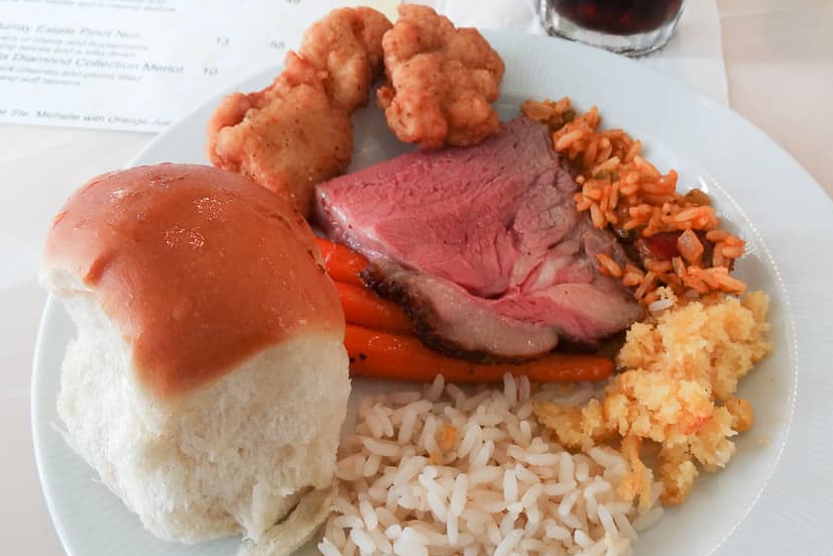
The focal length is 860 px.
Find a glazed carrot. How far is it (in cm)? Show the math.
Pixel: (454, 369)
Edges: (348, 353), (610, 373)
Size in the image = √((610 − 348)² + (373 − 353)²) = 263 px
Physical size ≈ 7.8 cm
Distance = focal length × physical size / size in the image = 860 × 7.8 / 263 = 25.5 cm
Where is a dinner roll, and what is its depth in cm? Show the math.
Pixel: (198, 348)
Edges: (146, 168), (253, 538)
Size in the image = √((253 − 146)² + (538 − 168)²) = 385 px
Physical size ≈ 9.0 cm
Distance = focal length × physical size / size in the image = 860 × 9.0 / 385 = 20.1 cm
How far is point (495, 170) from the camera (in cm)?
28.7
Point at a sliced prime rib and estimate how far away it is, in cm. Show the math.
Pixel: (483, 246)
Edges: (328, 182), (639, 313)
Size in the image = √((639 − 328)² + (313 − 182)²) = 337 px
Physical size ≈ 10.6 cm
Distance = focal length × physical size / size in the image = 860 × 10.6 / 337 = 27.1 cm
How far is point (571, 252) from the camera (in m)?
0.273
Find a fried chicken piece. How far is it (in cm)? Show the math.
Pixel: (302, 108)
Edges: (249, 176), (379, 12)
Size in the image = √((379 − 249)² + (176 − 12)²) = 209 px
Physical size ≈ 6.8 cm
Distance = focal length × physical size / size in the image = 860 × 6.8 / 209 = 28.0 cm
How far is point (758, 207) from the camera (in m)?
0.268
